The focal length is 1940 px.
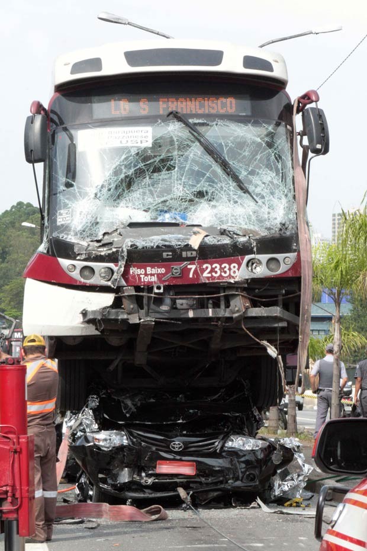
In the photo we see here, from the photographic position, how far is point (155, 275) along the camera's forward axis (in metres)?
17.4

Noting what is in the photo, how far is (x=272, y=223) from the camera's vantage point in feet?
59.1

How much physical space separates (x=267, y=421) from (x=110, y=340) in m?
26.3

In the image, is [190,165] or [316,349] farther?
[316,349]

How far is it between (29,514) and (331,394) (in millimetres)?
25366

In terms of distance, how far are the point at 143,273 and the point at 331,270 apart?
18.2 m

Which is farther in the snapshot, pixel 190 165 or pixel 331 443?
pixel 190 165

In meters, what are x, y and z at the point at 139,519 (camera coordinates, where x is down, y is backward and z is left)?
(2.24, -17.80, 0.41)

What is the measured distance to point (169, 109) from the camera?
18.9 metres

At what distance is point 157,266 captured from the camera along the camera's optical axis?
1745cm

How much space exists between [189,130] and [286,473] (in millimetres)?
4632

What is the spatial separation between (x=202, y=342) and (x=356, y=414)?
12.1m

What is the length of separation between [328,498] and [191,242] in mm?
3562

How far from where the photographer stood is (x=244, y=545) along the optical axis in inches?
593

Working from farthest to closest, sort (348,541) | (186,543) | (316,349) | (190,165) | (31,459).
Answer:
(316,349) > (190,165) > (186,543) > (31,459) > (348,541)

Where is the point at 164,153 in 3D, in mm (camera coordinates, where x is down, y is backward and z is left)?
(-1162, -18516, 178)

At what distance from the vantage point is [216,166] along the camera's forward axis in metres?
18.4

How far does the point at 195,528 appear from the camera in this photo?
16969 mm

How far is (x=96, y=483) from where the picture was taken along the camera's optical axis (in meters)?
19.6

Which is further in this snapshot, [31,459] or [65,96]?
[65,96]

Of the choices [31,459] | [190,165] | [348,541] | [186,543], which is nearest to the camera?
[348,541]

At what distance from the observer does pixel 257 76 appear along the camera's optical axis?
748 inches

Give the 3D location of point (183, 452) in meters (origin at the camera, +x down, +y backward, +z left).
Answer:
(1.79, -19.61, 0.00)
